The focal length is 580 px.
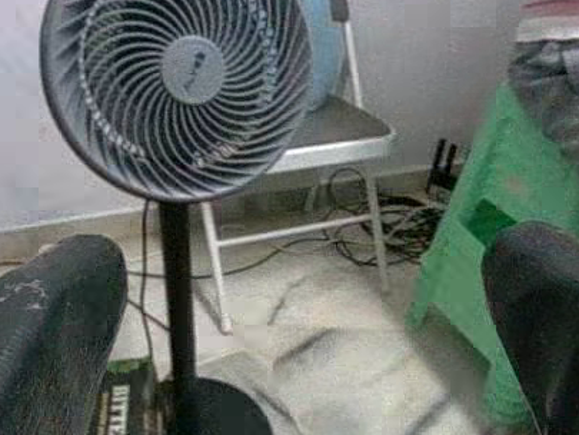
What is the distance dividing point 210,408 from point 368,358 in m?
0.34

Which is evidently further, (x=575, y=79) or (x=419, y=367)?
(x=419, y=367)

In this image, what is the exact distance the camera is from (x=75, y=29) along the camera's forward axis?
49.1 cm

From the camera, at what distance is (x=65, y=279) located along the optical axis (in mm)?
74

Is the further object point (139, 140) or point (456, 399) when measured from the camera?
point (456, 399)

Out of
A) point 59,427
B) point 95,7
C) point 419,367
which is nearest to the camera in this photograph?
point 59,427

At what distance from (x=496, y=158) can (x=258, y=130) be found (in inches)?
23.57

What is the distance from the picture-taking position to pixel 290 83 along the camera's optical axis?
58.4cm

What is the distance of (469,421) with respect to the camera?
1.04 meters

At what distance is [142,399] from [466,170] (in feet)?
2.28

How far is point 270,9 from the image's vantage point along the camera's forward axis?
565mm

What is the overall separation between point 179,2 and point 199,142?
129 millimetres

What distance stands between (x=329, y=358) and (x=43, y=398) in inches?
43.76

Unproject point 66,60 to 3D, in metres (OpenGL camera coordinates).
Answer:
(-0.192, 0.134, -0.495)

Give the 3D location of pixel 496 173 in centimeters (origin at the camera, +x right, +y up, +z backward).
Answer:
(36.4, 7.6, -103.6)

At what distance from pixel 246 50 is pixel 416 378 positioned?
78.6 centimetres

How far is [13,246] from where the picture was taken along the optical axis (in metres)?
1.32

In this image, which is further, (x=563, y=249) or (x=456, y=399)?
(x=456, y=399)

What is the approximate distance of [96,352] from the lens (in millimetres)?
86

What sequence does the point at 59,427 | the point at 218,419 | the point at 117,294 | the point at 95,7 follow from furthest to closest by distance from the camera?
the point at 218,419, the point at 95,7, the point at 117,294, the point at 59,427

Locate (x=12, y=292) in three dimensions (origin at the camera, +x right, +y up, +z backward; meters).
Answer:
(-0.034, -0.009, -0.069)

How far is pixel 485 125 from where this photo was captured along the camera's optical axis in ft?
3.42

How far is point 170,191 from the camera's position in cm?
56.1
